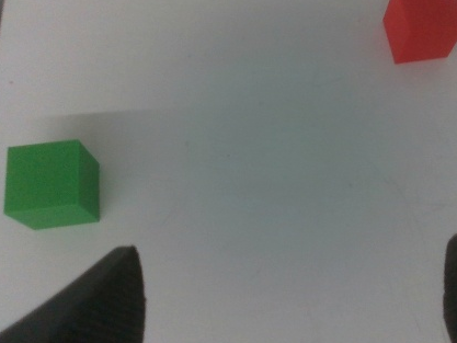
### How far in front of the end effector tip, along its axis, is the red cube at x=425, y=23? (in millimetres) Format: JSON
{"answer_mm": 323}

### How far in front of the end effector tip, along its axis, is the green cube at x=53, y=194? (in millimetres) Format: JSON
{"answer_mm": 210}

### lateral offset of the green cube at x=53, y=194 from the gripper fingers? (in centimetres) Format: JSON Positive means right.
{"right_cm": -16.2}

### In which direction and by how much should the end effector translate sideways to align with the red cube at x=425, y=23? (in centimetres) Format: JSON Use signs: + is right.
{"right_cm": 11.6}

